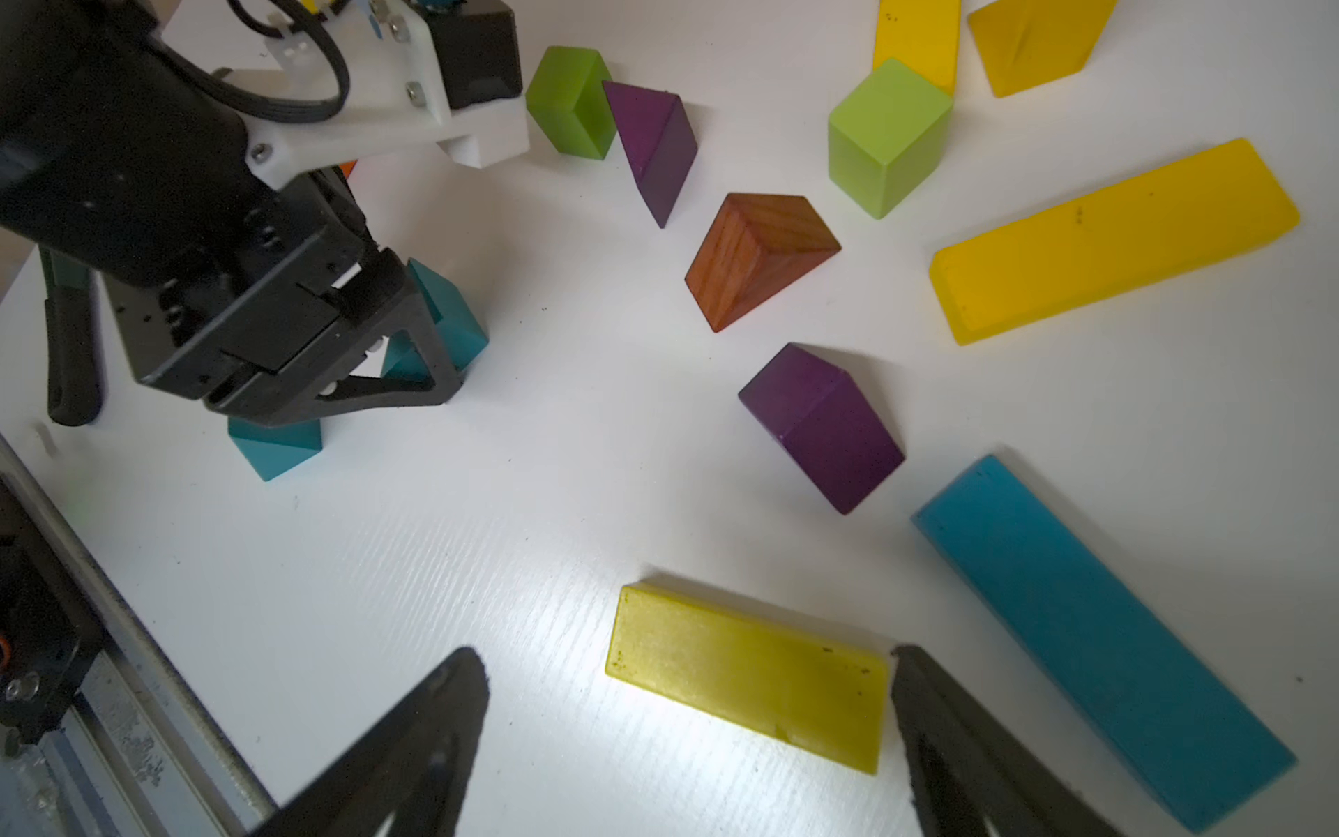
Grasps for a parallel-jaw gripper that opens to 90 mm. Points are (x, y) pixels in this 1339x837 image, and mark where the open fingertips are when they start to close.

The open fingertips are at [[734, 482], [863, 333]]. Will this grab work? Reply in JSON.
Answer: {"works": true}

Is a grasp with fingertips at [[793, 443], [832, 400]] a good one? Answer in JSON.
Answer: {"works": false, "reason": "too_narrow"}

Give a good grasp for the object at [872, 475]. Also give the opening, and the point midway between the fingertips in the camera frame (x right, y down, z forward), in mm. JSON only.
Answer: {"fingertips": [[759, 475], [867, 367]], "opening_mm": 53, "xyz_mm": [48, 4, 168]}

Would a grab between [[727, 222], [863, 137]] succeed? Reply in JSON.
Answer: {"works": false, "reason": "finger_hits_object"}

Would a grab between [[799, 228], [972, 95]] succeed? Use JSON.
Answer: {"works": true}

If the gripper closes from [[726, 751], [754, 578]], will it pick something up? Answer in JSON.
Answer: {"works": true}

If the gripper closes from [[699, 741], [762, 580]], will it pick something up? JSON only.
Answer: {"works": true}

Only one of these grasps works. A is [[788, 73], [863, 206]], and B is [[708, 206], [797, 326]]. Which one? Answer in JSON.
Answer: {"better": "B", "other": "misses"}

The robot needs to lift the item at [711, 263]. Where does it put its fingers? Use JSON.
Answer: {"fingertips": [[732, 183], [794, 338]]}

